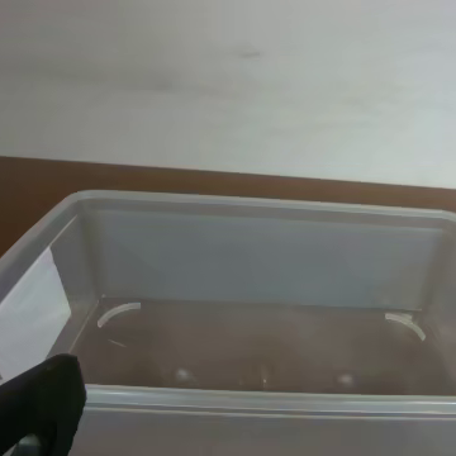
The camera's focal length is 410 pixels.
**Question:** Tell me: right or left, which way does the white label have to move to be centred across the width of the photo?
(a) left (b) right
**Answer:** b

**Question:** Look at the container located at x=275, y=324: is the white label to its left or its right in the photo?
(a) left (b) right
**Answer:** a

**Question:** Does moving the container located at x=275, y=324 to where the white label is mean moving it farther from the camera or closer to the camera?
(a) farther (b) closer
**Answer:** b

